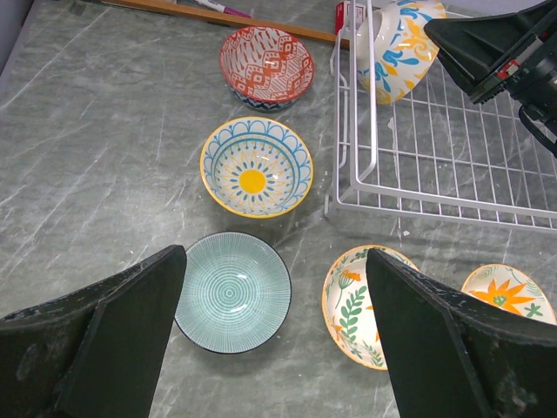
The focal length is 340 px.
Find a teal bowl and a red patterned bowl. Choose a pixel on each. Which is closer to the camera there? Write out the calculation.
Teal bowl: at (237, 291), depth ≈ 35.9 cm
Red patterned bowl: at (265, 64), depth ≈ 46.3 cm
Comparison: 35.9 < 46.3
Closer to the camera: teal bowl
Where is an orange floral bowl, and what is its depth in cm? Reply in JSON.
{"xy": [499, 285], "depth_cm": 40.3}
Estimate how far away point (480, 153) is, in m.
0.51
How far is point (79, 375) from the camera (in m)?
0.07
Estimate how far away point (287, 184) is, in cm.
40.6
